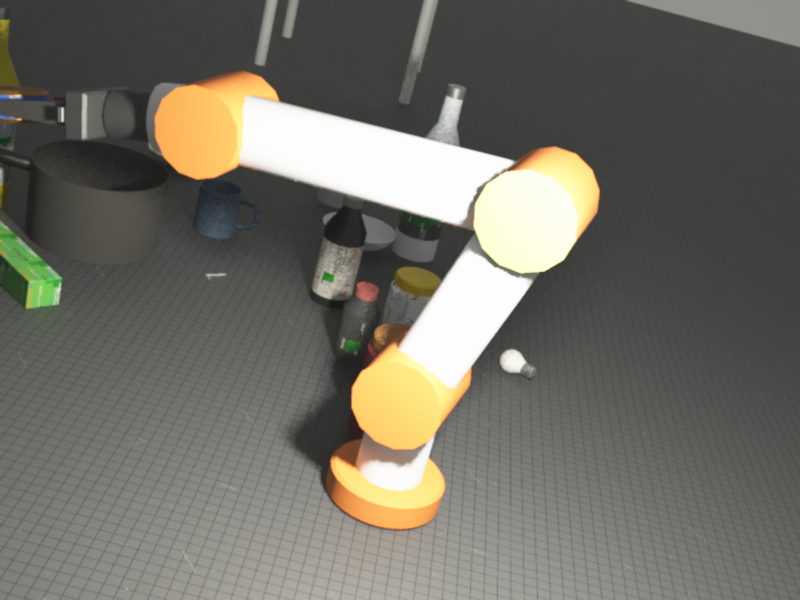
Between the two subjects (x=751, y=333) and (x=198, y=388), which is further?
(x=751, y=333)

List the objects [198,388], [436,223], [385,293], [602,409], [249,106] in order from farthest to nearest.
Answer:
[436,223]
[385,293]
[602,409]
[198,388]
[249,106]

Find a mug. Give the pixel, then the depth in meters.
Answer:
[221,209], 1.785 meters

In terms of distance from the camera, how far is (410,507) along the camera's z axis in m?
1.209

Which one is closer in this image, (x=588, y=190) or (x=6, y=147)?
(x=588, y=190)

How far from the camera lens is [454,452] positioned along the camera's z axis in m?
1.394

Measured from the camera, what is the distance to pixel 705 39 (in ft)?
17.131

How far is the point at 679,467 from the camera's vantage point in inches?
59.04

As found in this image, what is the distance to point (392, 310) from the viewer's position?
1491 millimetres

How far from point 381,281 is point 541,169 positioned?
786mm

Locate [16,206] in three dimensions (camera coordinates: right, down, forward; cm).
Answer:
(-59.1, -14.4, 173.0)

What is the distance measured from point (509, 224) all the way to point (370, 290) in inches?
18.62

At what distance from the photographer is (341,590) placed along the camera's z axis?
110.9 centimetres

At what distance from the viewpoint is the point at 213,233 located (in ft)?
5.911

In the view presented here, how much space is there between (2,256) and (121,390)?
0.294 meters

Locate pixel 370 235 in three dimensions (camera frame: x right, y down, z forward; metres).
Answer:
(-0.052, -0.113, 1.959)

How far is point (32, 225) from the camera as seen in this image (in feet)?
5.335

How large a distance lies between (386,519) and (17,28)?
6.118ft
